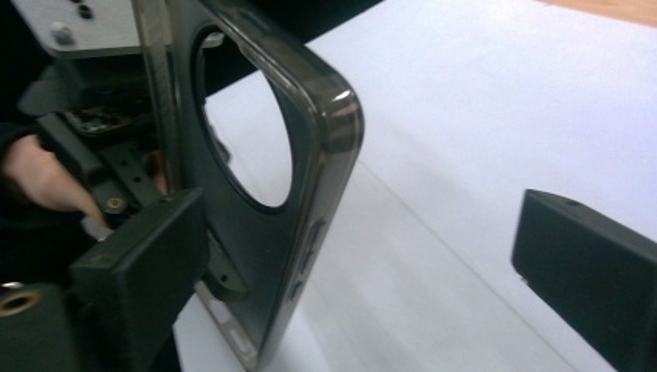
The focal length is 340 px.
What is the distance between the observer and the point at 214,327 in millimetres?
248

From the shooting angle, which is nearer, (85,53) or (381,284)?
(85,53)

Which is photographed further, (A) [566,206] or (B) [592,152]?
(B) [592,152]

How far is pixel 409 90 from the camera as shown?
356mm

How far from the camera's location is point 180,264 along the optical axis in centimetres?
7.3

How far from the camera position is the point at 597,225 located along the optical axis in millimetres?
68

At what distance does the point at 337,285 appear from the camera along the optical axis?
24.1cm

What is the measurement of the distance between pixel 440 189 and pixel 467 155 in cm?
4.1

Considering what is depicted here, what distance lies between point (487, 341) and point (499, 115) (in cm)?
19.6

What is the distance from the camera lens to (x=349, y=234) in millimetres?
266

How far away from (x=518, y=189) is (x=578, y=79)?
0.455 ft

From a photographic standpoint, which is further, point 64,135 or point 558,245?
point 64,135

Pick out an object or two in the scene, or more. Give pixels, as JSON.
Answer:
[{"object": "case", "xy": [310, 163]}]

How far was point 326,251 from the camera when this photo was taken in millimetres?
262

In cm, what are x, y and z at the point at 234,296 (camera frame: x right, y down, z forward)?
(-4.0, 4.7, 14.3)

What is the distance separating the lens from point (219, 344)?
23.9 cm

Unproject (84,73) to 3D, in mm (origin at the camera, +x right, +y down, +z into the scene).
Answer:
(-87, -40, 120)

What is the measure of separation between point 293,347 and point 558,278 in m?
0.186
